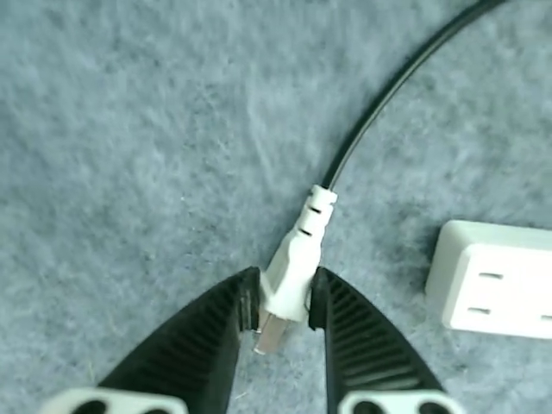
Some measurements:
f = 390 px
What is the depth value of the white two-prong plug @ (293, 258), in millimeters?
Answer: 116 mm.
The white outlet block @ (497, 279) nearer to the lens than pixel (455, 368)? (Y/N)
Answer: Y.
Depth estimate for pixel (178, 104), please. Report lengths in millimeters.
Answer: 115 mm.
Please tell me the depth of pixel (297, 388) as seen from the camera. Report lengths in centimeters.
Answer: 14.6 cm.
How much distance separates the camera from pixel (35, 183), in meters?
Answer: 0.122 m.
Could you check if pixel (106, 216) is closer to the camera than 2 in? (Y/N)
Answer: N.
